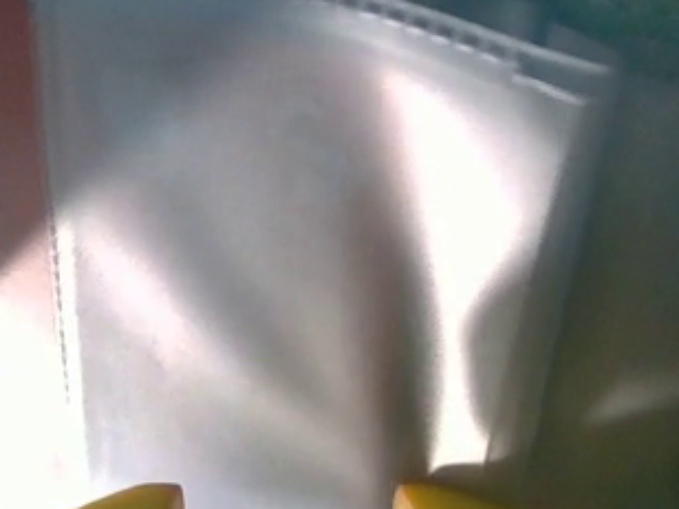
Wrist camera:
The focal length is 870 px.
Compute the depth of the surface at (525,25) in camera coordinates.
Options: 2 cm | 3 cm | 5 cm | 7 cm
7 cm
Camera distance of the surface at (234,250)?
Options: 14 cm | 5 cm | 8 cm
8 cm
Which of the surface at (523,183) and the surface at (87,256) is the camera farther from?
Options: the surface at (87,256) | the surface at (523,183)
the surface at (87,256)
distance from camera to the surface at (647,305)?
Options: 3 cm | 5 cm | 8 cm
8 cm
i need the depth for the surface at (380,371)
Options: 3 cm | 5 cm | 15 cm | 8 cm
8 cm
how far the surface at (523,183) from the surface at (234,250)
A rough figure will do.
3 cm
